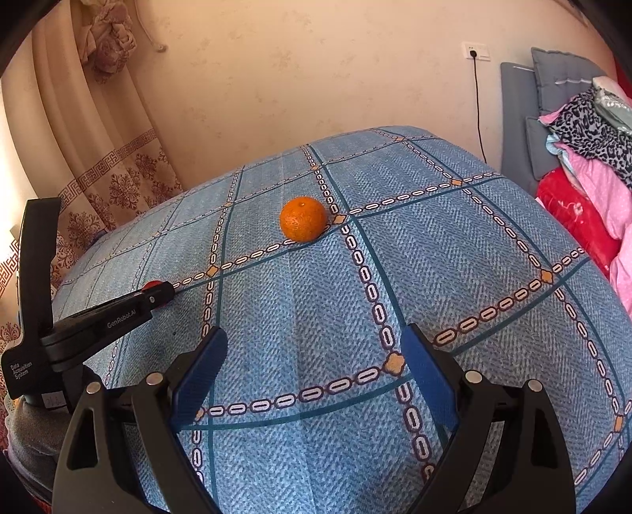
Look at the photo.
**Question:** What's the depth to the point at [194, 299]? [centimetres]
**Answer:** 19.5 centimetres

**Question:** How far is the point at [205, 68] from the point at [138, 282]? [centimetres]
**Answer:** 92.8 centimetres

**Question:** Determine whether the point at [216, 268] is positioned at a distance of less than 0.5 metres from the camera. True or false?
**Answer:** True

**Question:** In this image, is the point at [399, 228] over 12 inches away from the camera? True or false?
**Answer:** False

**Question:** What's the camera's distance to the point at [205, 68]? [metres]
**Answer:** 0.673 metres

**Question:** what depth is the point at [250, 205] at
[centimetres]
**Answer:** 28.4 centimetres

